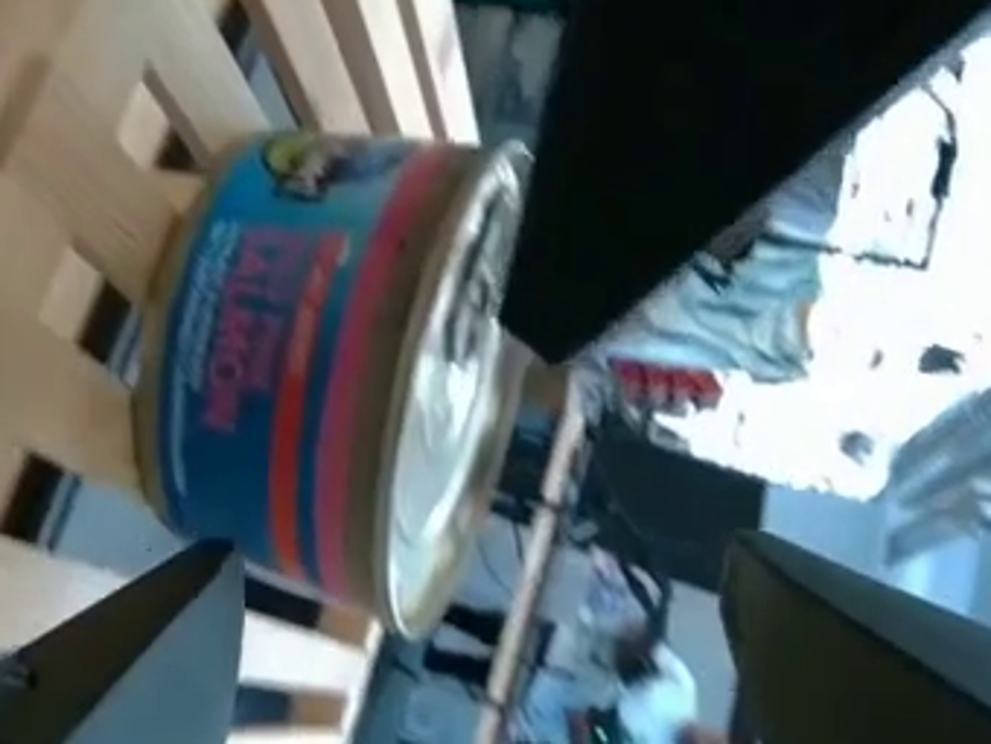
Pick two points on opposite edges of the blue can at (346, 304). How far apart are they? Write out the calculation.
Physical span ≈ 7.0 cm
Endpoints: (267, 563), (398, 139)
Apparent span = √((398 - 267)² + (563 - 139)²) = 444 px
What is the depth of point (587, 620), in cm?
333.6
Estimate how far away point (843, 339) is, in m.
3.925
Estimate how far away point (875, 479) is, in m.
3.976
